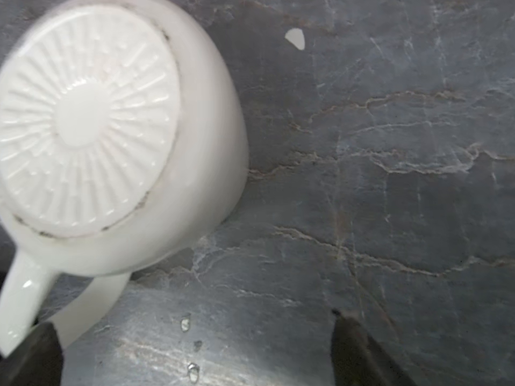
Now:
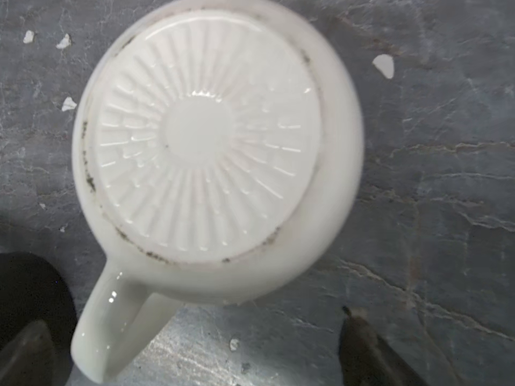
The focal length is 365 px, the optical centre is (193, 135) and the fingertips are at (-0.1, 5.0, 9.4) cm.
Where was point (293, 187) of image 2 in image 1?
[161, 153]
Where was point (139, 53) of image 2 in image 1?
[31, 54]
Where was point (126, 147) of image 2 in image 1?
[22, 140]
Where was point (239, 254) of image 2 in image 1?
[116, 221]
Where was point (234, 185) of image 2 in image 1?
[113, 160]
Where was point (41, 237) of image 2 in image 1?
[1, 253]
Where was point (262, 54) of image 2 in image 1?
[132, 38]
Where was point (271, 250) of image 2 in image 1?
[143, 213]
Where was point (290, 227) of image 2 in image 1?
[158, 189]
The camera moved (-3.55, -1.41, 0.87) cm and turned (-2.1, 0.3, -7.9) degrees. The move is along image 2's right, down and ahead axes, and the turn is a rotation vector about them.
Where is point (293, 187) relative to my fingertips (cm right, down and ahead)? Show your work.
In image 1: (161, 153)
Lens distortion: small
Corrected for the turn = (161, 153) rotated by (2.1, -0.3, 7.9) degrees = (158, 135)
Parallax in x = 158 − 293 = -135 px
Pixels from centre = 158 − 193 = -35 px
Depth = (focal length × move right − pixels from centre × move ahead) / parallax = (365 × (-3.55) − (-35) × 0.87) / (-135) = (-1295.75 − (-30.45)) / (-135) = -1265.3 / (-135) = 9.4 cm
Right of the camera = (x − centre x) × depth / focal length = (293 − 193) × 9.4 / 365 = 2.6 cm
Down from the camera = (y − centre y) × depth / focal length = (187 − 135) × 9.4 / 365 = 1.3 cm
From the fingertips = (right, down, depth) − fingertips = (2.6, 1.3, 9.4) − (-0.1, 5.0, 9.4) = (2.7, -3.7, 0.0) cm
If I closed now, would that point be between the fingertips? no
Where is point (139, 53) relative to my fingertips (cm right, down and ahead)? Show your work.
In image 1: (31, 54)
Lens distortion: small
Corrected for the turn = (31, 54) rotated by (2.1, -0.3, 7.9) degrees = (41, 18)
Parallax in x = 41 − 139 = -98 px
Pixels from centre = 41 − 193 = -152 px
Depth = (focal length × move right − pixels from centre × move ahead) / parallax = (365 × (-3.55) − (-152) × 0.87) / (-98) = (-1295.75 − (-132.24)) / (-98) = -1163.51 / (-98) = 11.9 cm
Right of the camera ≈ -1.8 cm
Down from the camera ≈ -2.5 cm
From the fingertips = (right, down, depth) − fingertips = (-1.8, -2.5, 11.9) − (-0.1, 5.0, 9.4) = (-1.7, -7.5, 2.5) cm
If I closed now, would that point be between the fingertips? no
